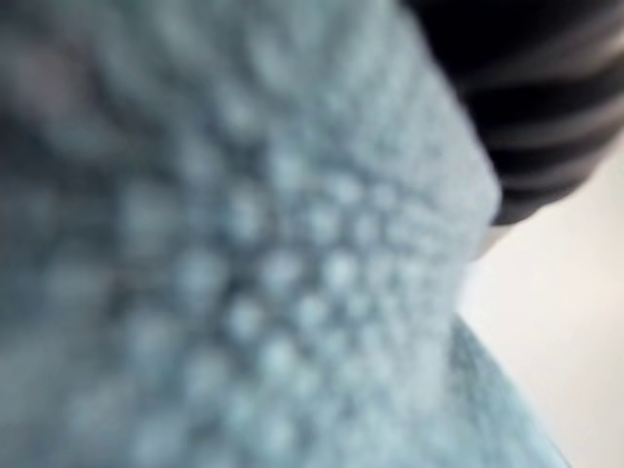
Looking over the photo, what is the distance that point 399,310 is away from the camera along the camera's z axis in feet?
0.205

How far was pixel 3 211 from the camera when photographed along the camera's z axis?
41 mm

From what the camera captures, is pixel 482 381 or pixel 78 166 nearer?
pixel 78 166

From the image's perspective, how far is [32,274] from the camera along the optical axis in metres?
0.041

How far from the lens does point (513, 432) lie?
0.086 meters

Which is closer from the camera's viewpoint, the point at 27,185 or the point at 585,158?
the point at 27,185

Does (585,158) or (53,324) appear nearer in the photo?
(53,324)

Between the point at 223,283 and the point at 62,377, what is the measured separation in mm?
35

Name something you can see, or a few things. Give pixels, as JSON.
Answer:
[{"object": "blue knit", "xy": [244, 273]}]

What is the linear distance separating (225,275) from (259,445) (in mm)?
38

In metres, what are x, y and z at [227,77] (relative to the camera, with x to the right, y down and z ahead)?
(-0.016, -0.029, 0.051)

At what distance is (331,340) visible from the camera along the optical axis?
5.5cm

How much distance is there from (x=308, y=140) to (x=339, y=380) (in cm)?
4.3

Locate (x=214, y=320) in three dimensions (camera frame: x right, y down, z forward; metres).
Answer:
(-0.018, 0.013, 0.050)

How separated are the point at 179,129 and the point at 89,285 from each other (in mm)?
40

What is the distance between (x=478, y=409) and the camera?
0.079 metres

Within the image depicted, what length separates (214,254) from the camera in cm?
7.2

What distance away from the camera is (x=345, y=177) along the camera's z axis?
0.043 meters
